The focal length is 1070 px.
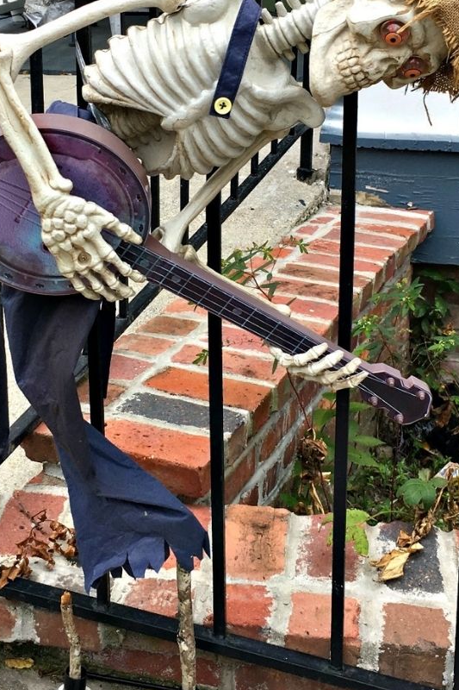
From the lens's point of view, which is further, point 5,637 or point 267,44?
point 5,637

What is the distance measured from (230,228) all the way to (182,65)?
194 cm

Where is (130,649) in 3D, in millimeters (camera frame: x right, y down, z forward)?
(-159, 486, 1762)

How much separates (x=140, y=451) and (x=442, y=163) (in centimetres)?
166

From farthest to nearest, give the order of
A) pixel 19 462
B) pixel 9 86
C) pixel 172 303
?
pixel 172 303, pixel 19 462, pixel 9 86

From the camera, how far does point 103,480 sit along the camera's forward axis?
4.76ft

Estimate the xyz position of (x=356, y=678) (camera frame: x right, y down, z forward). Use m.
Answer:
(0.19, 0.49, 1.63)

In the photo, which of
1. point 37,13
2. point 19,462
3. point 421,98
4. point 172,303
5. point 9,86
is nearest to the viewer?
point 9,86

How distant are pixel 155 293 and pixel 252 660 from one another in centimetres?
105

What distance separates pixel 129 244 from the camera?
134 centimetres

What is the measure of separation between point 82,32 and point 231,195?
46.9 inches

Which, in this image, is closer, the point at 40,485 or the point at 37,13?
the point at 37,13

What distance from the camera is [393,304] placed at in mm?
2961

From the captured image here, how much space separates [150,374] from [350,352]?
0.84 m

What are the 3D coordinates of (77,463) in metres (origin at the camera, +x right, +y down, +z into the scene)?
(-0.20, 0.16, 1.43)

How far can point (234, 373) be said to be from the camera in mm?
2250

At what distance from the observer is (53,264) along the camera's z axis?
133 centimetres

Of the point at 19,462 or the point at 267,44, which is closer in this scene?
the point at 267,44

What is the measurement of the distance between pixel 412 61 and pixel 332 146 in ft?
6.76

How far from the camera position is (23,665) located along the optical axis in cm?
180

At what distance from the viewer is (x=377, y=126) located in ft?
10.5

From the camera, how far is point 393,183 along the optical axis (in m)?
3.24

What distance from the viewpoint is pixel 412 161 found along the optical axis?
320 cm
